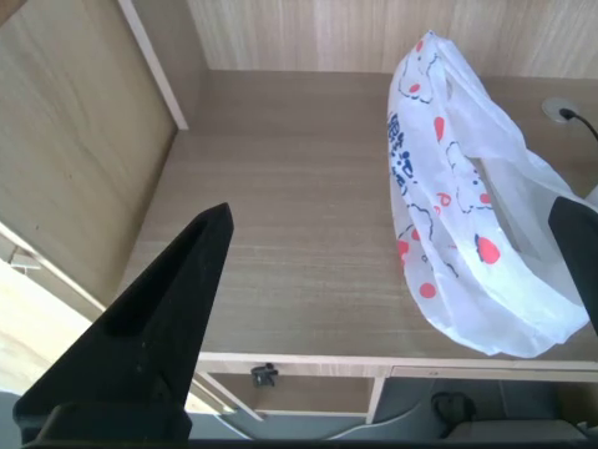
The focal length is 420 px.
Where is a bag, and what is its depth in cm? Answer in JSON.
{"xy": [491, 286], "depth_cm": 39.5}
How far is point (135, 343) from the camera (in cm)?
7.9
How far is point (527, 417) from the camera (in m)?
1.045
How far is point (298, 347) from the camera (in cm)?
43.2
